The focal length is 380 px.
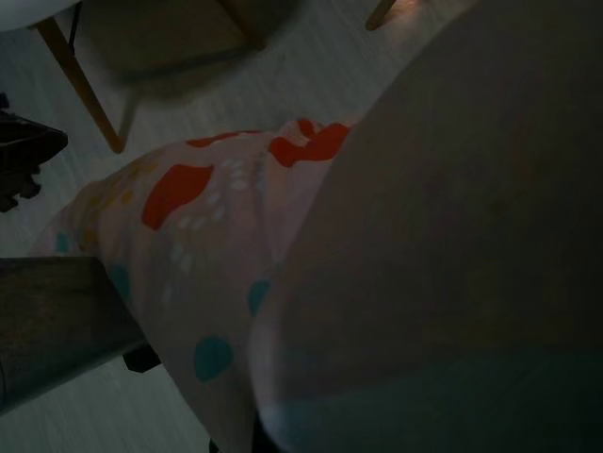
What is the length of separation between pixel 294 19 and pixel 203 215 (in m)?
0.79

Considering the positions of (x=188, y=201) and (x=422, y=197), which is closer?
(x=422, y=197)

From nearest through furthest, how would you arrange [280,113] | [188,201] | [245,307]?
[245,307] < [188,201] < [280,113]

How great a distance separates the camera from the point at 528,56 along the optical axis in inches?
2.75

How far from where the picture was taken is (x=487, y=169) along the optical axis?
2.69 inches

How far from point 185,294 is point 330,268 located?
0.184 feet

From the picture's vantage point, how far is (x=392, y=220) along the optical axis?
0.07m

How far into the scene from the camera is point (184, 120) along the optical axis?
0.74 metres

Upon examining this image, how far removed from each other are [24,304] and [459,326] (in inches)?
8.96

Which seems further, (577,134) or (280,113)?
(280,113)

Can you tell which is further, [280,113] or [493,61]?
[280,113]

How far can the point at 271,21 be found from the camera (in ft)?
2.60

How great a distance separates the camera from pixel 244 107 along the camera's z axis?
0.74 m

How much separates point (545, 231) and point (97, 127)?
2.679 ft

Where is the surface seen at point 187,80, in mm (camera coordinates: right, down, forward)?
(-227, -280, 760)

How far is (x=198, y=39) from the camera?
783 millimetres

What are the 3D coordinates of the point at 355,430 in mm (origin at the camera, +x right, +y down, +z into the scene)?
(12, 47, 86)

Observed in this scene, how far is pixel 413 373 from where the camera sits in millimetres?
85

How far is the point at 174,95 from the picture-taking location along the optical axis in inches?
29.71

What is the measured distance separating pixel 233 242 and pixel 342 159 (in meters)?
0.04

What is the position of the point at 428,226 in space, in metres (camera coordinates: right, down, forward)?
(0.020, 0.001, 0.062)

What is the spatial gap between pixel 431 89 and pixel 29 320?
23.1cm

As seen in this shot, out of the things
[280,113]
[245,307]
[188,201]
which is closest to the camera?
[245,307]
